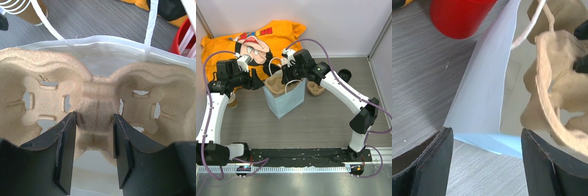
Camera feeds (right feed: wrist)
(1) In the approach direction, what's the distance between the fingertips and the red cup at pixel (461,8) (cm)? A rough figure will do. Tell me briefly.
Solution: About 25cm.
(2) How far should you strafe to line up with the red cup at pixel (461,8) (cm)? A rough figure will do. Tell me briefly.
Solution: Estimate: 4cm to the left.
